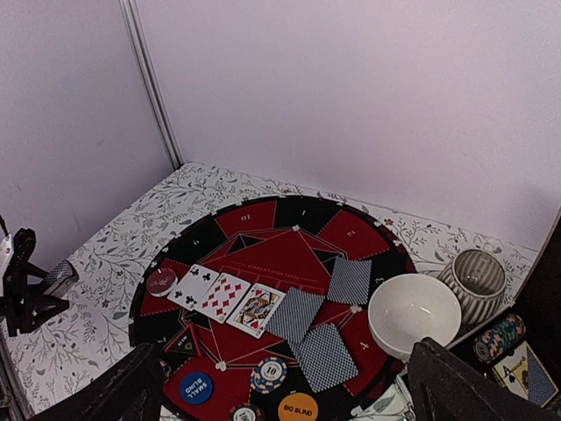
Question: In image terms, is the striped cup at pixel (474, 274) left of the end effector?
A. Yes
B. No
Answer: B

Question: Compute the displacement from the fingertips to the orange disc at pixel (299, 407) in the end-effector frame.
A. right 20 mm, down 260 mm, forward 114 mm
B. left 20 mm, down 260 mm, forward 114 mm
C. left 20 mm, up 260 mm, forward 114 mm
D. right 20 mm, up 260 mm, forward 114 mm
Answer: A

Question: Work out how far left or right the blue disc at pixel (195, 388) is from the claw.
A. right 115 mm
B. left 115 mm
Answer: B

Question: In the photo, does the white bowl at pixel (412, 307) appear to the left of the hand?
A. No
B. Yes
Answer: A

Question: How far forward must the end effector still travel before its fingertips come level with the white bowl at pixel (412, 307)?
A. 838 mm
B. 207 mm
C. 416 mm
D. 103 mm
Answer: B

